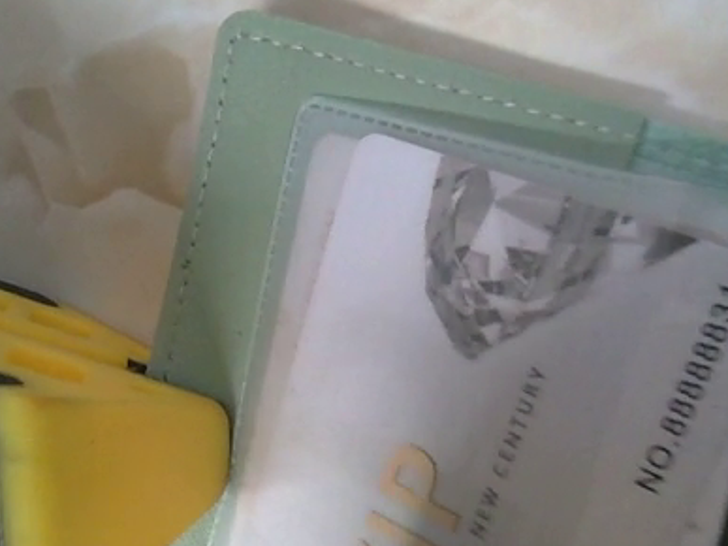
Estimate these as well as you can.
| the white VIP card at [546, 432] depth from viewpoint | 3.4 inches |
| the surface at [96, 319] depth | 5.2 inches |
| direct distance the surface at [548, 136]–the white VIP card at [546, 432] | 1.4 inches |
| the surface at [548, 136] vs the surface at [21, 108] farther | the surface at [21, 108] |
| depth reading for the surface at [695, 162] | 3.4 inches |
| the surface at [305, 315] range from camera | 4.1 inches |
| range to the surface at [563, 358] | 3.4 inches |
